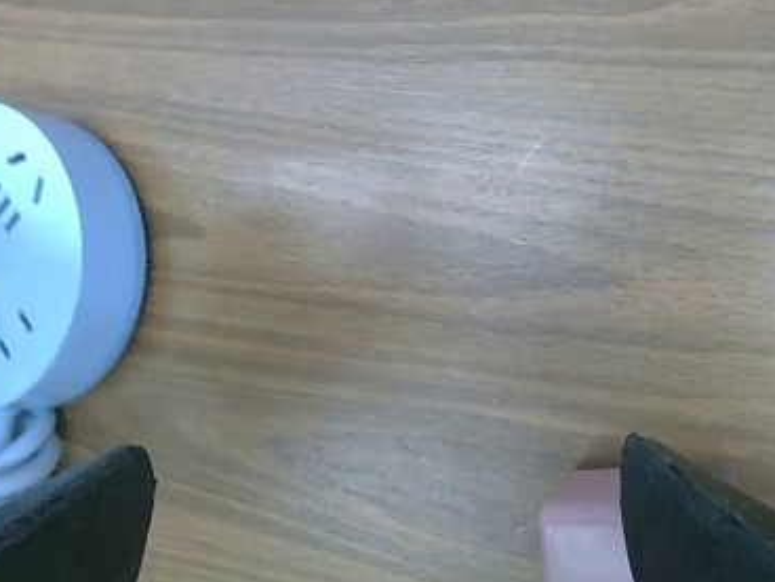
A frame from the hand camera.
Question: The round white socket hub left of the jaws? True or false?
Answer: true

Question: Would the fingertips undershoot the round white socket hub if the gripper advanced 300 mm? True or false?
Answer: false

